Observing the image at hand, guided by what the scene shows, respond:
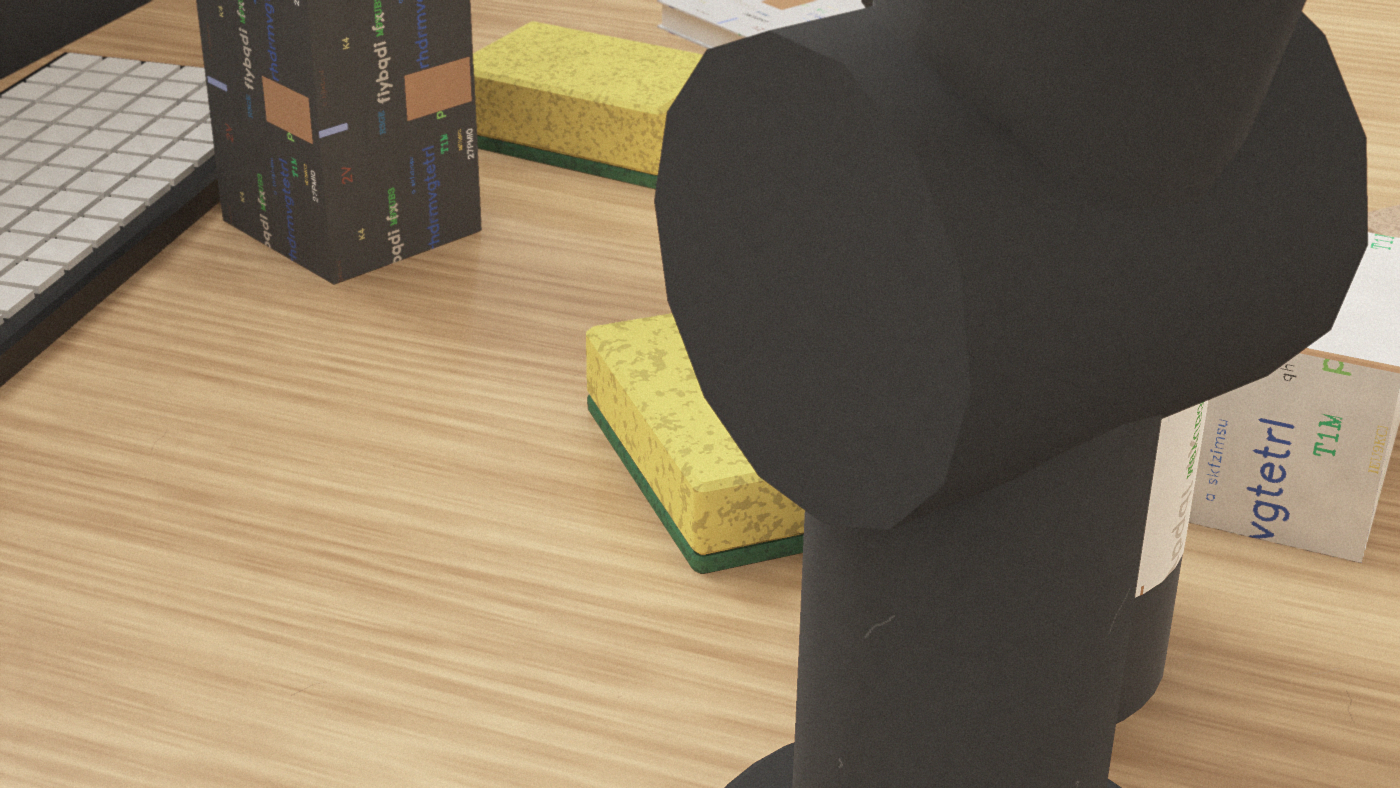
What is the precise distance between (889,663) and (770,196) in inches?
3.56

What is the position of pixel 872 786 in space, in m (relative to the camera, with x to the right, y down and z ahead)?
(0.032, 0.073, 0.363)

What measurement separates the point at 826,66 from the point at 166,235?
496 mm

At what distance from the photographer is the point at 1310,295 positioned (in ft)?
1.067

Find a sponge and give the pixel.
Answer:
(578, 100)

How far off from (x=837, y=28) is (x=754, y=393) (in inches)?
2.57

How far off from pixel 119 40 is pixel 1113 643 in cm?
71.1

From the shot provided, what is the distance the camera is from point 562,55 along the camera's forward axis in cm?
82.3

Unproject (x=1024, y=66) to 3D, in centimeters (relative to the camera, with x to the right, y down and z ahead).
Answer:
(4.6, -4.7, 27.9)

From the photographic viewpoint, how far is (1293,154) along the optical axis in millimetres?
312

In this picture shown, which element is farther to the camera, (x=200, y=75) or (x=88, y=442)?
(x=200, y=75)

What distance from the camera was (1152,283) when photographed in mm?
299

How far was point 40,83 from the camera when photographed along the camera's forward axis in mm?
840

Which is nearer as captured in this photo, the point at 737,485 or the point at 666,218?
the point at 666,218

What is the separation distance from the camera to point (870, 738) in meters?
0.358

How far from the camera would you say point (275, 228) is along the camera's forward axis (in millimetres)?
729

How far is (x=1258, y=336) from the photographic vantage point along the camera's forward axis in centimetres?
32.3

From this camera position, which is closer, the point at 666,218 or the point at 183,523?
the point at 666,218
